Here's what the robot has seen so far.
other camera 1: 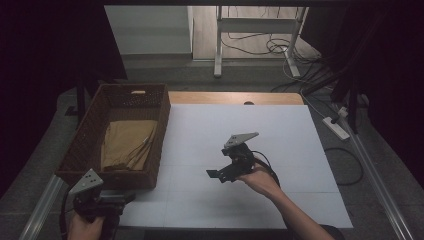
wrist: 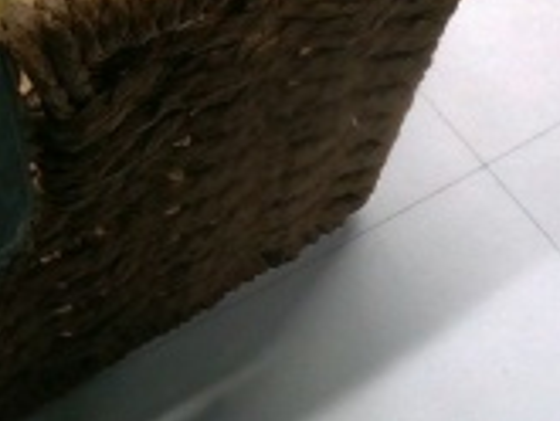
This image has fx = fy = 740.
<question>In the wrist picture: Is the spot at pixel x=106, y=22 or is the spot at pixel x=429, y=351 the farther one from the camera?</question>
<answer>I'd go with the spot at pixel x=429, y=351.</answer>
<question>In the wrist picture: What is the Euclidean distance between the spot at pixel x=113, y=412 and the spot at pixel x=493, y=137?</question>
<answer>0.142 meters or so.</answer>
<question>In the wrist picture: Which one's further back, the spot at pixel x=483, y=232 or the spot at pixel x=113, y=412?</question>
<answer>The spot at pixel x=483, y=232 is deeper.</answer>
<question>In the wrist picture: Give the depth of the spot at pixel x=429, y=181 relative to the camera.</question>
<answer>0.228 meters, roughly.</answer>
